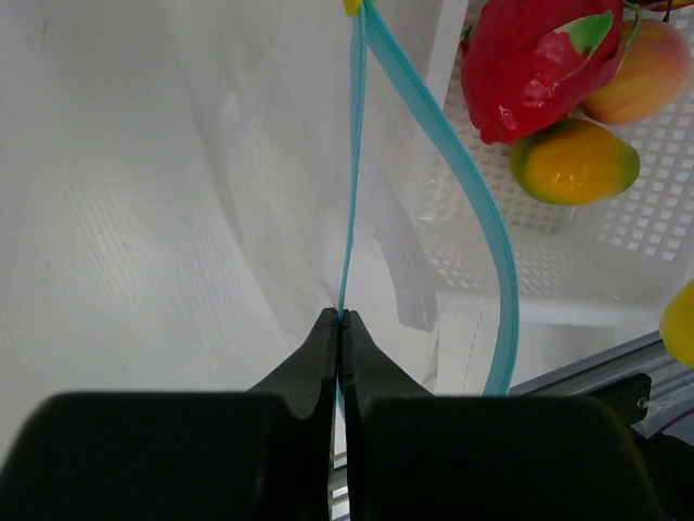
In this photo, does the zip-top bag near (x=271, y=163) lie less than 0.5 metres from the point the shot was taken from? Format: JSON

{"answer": true}

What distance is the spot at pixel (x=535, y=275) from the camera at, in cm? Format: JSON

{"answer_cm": 32.9}

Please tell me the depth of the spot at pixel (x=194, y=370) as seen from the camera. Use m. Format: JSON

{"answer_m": 0.342}

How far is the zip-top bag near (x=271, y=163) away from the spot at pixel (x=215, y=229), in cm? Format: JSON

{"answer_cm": 6.4}

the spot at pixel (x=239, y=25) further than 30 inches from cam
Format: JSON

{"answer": false}

